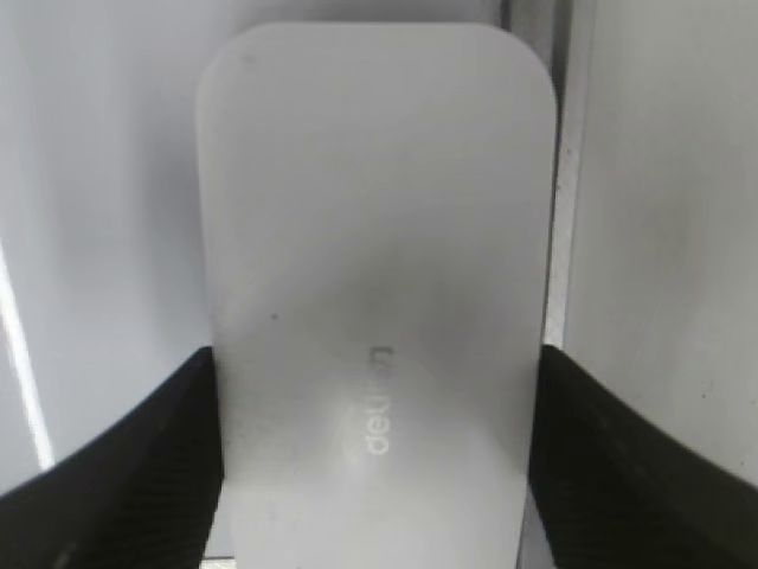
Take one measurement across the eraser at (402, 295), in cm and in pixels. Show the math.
Real span ≈ 5.9 cm
Edge pixels: (211, 295), (543, 295)
Span in pixels = 543 - 211 = 332 px
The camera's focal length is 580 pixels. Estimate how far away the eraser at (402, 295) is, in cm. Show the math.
Distance = focal length * real span / span in pixels = 580 * 5.9 / 332 = 10.3 cm
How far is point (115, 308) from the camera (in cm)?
15.1
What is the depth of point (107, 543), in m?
0.064
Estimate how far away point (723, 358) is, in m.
0.158
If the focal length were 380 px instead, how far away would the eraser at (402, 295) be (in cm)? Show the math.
Distance = focal length * real span / span in pixels = 380 * 5.9 / 332 = 6.8 cm
